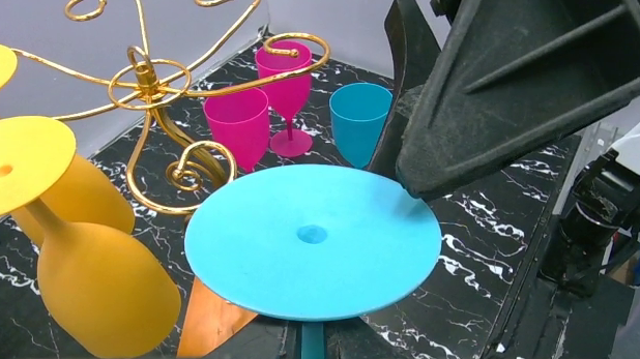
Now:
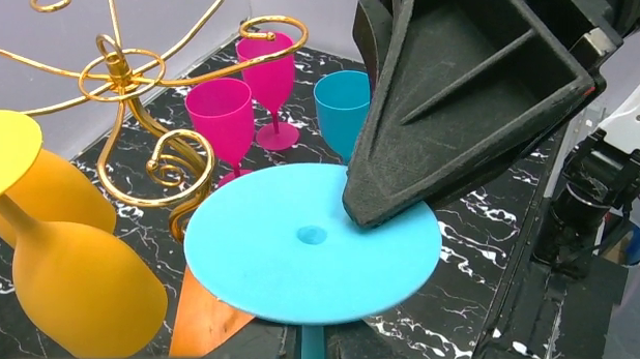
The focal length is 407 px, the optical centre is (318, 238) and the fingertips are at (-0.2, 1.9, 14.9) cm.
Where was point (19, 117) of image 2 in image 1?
[52, 123]
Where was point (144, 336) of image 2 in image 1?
[156, 336]
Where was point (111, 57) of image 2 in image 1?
[140, 67]
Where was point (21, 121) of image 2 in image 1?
[56, 128]
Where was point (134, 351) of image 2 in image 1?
[146, 350]
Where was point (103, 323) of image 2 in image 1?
[118, 322]
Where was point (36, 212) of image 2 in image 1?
[63, 213]
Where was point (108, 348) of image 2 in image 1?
[122, 347]
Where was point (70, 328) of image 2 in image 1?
[87, 326]
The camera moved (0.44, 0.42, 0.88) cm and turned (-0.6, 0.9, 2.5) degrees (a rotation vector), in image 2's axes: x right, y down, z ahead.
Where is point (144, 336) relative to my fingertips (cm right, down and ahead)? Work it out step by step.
Match in image 1: (156, 336)
Lens distortion: small, but there's too little parallax to triangulate reliably
Depth: about 29.8 cm
Right of the camera: about -12.9 cm
Down from the camera: about 7.3 cm
From the fingertips = (right, down, depth) - fingertips = (-12.9, 7.3, 29.8) - (-0.2, 1.9, 14.9) = (-12.7, 5.4, 14.9) cm
Is that point where the fingertips would close? no
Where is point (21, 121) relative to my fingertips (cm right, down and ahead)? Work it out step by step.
Match in image 1: (56, 128)
Lens distortion: small
Corrected for the turn = (56, 128) rotated by (0.6, -0.9, -2.5) degrees = (41, 134)
Disparity in x = 41 - 21 = 20 px
Pixels from centre = 41 - 318 = -277 px
Depth = (focal length * move right - pixels from centre * move ahead) / disparity = (407 * 0.44 - (-277) * 0.88) / 20 = (179.08 - (-243.76)) / 20 = 422.84 / 20 = 21.1 cm
Right of the camera: about -15.7 cm
Down from the camera: about -6.2 cm
From the fingertips = (right, down, depth) - fingertips = (-15.7, -6.2, 21.1) - (-0.2, 1.9, 14.9) = (-15.5, -8.1, 6.2) cm
Is that point where the fingertips would close? no
